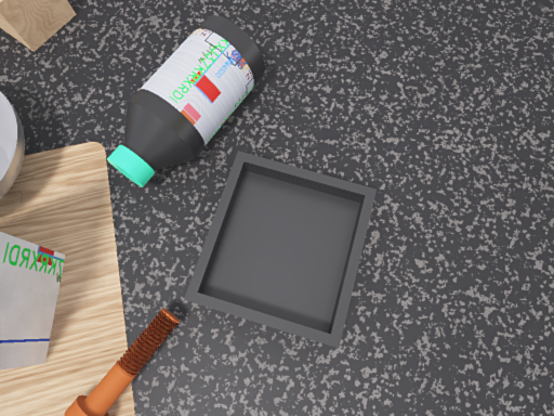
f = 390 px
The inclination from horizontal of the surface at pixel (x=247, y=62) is 56°.
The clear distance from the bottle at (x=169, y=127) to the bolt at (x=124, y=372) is 3.4 inches.
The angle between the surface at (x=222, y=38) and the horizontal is 9°.
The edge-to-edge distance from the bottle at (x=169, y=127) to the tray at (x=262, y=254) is 0.9 inches.
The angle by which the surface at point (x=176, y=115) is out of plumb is 59°.
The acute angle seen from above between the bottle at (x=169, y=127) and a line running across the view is 55°.
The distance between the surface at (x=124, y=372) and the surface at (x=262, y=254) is 4.6 inches.
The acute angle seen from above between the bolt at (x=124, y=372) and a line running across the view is 52°.
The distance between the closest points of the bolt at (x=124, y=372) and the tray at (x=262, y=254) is 0.5 inches.
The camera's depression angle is 73°.
